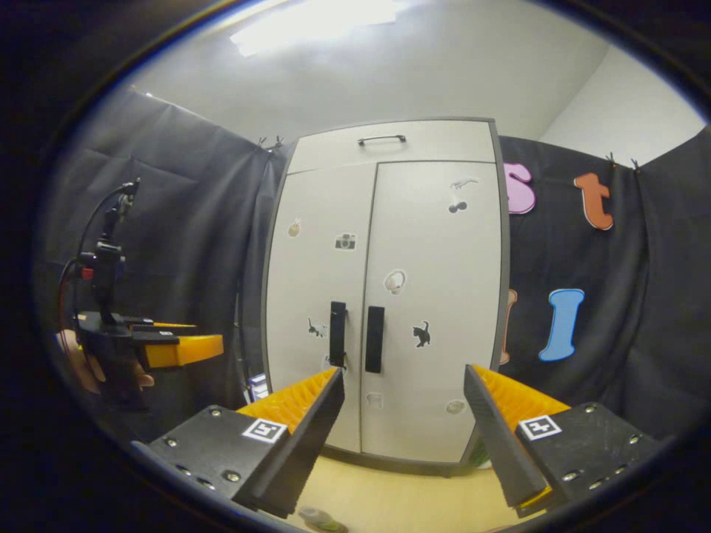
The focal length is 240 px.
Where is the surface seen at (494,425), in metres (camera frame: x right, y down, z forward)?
(0.057, 0.082, 0.069)

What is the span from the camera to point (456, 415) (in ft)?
1.170

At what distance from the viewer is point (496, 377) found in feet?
0.353

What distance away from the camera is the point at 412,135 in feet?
1.497

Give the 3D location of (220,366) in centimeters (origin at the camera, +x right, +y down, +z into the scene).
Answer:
(-62.2, 47.5, 83.6)

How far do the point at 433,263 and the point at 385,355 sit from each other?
21.7 cm

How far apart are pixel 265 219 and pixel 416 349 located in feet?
2.756

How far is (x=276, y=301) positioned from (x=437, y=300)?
34.6 centimetres

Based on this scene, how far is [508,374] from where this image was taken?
2.058ft

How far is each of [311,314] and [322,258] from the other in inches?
5.23

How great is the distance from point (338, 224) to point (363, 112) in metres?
1.948

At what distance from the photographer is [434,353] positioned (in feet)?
1.270

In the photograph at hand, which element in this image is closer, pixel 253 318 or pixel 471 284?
pixel 471 284

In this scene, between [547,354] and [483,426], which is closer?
[483,426]

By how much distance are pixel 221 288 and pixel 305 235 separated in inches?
20.58

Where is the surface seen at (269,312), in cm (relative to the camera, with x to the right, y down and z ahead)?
(-20.2, 11.6, 51.6)

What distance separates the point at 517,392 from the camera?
8.6cm

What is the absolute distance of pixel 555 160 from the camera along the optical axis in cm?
58.4

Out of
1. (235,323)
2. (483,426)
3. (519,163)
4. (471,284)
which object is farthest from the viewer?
(235,323)

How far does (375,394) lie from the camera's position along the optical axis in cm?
41.8

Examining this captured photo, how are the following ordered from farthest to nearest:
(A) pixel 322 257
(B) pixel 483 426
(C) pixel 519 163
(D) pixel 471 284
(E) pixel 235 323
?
(E) pixel 235 323 > (C) pixel 519 163 > (A) pixel 322 257 > (D) pixel 471 284 > (B) pixel 483 426

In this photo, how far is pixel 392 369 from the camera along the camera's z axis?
0.411 metres

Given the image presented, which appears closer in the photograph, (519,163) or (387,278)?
(387,278)
